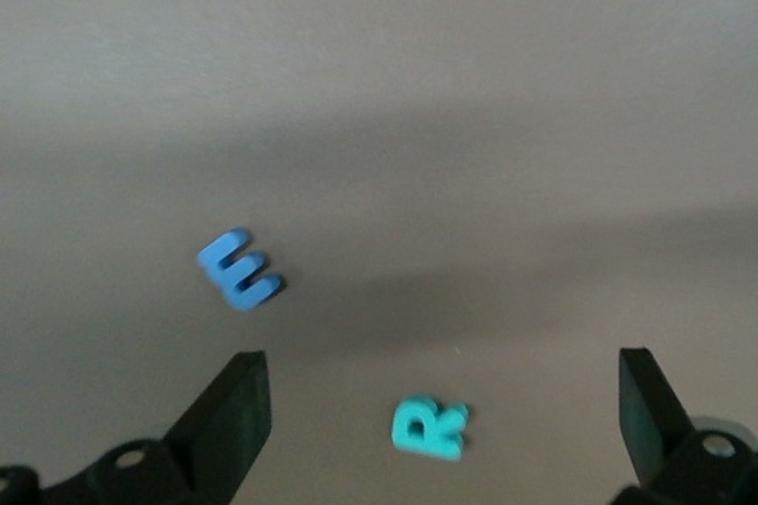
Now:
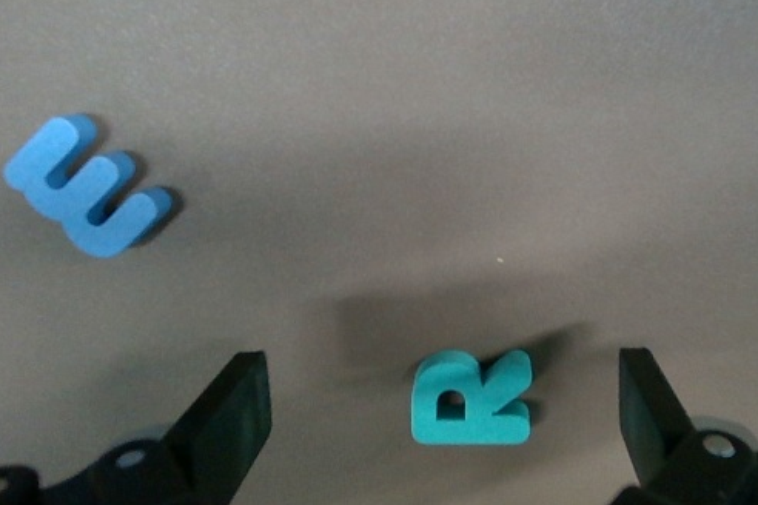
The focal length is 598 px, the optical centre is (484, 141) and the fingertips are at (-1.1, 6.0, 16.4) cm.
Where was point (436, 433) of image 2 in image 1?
[406, 442]
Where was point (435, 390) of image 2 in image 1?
[408, 418]
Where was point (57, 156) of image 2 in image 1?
[225, 252]
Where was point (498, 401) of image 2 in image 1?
[443, 431]
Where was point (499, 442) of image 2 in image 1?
[442, 454]
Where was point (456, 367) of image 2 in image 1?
[423, 406]
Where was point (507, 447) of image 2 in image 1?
[447, 457]
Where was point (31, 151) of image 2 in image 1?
[211, 248]
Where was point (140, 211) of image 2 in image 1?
[263, 286]
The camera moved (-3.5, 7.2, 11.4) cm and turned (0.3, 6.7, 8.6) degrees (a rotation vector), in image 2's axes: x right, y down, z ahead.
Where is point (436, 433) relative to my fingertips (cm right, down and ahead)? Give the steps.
Match in image 1: (406, 442)
Lens distortion: small
Corrected for the turn = (406, 442) rotated by (-0.3, -6.7, -8.6) degrees = (381, 465)
Parallax in x = 381 - 436 = -55 px
Pixels from centre = 381 - 484 = -103 px
Depth = (focal length × move right - pixels from centre × move ahead) / parallax = (598 × (-3.5) - (-103) × 11.4) / (-55) = (-2093 - (-1174.2)) / (-55) = -918.8 / (-55) = 16.7 cm
Right of the camera = (x - centre x) × depth / focal length = (436 - 484) × 16.7 / 598 = -1.3 cm
Down from the camera = (y - centre y) × depth / focal length = (433 - 141) × 16.7 / 598 = 8.2 cm
From the fingertips = (right, down, depth) - fingertips = (-1.3, 8.2, 16.7) - (-1.1, 6.0, 16.4) = (-0.2, 2.2, 0.3) cm
Would the fingertips close on that exact spot? no
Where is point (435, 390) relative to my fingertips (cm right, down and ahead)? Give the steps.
Match in image 1: (408, 418)
Lens distortion: small
Corrected for the turn = (408, 418) rotated by (-0.3, -6.7, -8.6) degrees = (379, 441)
Parallax in x = 379 - 435 = -56 px
Pixels from centre = 379 - 484 = -105 px
Depth = (focal length × move right - pixels from centre × move ahead) / parallax = (598 × (-3.5) - (-105) × 11.4) / (-56) = (-2093 - (-1197)) / (-56) = -896 / (-56) = 16.0 cm
Right of the camera = (x - centre x) × depth / focal length = (435 - 484) × 16.0 / 598 = -1.3 cm
Down from the camera = (y - centre y) × depth / focal length = (390 - 141) × 16.0 / 598 = 6.7 cm
From the fingertips = (right, down, depth) - fingertips = (-1.3, 6.7, 16.0) - (-1.1, 6.0, 16.4) = (-0.2, 0.7, -0.4) cm
Would the fingertips close on that exact spot? yes
